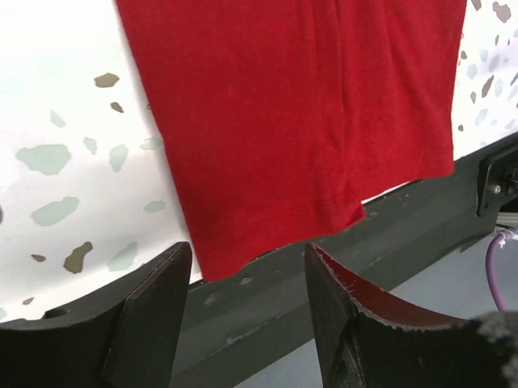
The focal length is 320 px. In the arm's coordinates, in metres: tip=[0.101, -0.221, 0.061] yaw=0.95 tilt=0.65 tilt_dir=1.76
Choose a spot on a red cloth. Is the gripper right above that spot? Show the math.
Red cloth: at (297, 108)
Where the gripper would land: (212, 211)
Error right in the picture ≈ 0.057 m
Error up in the picture ≈ 0.057 m
Picture right, in the arm's axes = (cos(yaw), sin(yaw)) = (cos(0.95), sin(0.95)) = (0.582, 0.813)
Picture up, in the arm's axes = (-sin(yaw), cos(yaw)) = (-0.813, 0.582)
Move = error right × picture right + error up × picture up = 0.057 × (0.582, 0.813) + 0.057 × (-0.813, 0.582) = (-0.013, 0.080) m
Target = tip + move = (0.101, -0.221) + (-0.013, 0.080) = (0.088, -0.141) m
Length of the move = √((-0.013)² + 0.080²) = 0.081 m
Lined up (within 0.02 m)? 0.081 ≥ 0.02, so no
